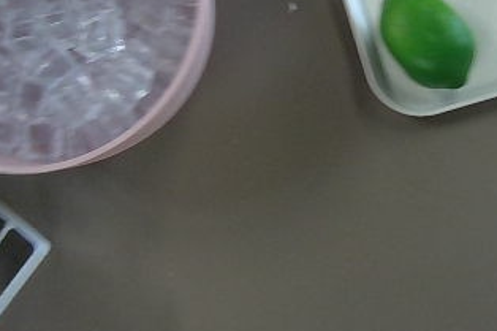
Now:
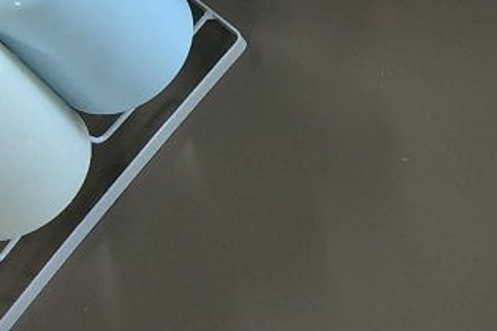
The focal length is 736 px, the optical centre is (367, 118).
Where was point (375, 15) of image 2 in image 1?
[162, 216]
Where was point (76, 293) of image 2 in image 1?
out of view
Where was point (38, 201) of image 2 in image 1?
out of view
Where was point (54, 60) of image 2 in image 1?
out of view
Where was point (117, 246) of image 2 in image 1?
out of view
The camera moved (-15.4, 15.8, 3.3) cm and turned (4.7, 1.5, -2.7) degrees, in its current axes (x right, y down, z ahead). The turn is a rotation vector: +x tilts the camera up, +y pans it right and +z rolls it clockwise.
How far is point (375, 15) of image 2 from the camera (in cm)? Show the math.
Same point in image 1: (162, 216)
Lens distortion: small
Without the rotation = (162, 216) rotated by (-4.7, -1.5, 2.7) degrees = (132, 269)
Parallax in y = 269 - 15 = 254 px
Pixels from centre = 269 - 118 = 151 px
Depth = (focal length * move down - pixels from centre * move ahead) / parallax = (736 * 15.8 - 151 * 3.3) / 254 = (11628.8 - 498.3) / 254 = 11130.5 / 254 = 43.8 cm
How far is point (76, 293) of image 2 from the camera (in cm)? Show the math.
Same point in image 1: out of view, so can't triangulate
Depth ~ 41.1 cm
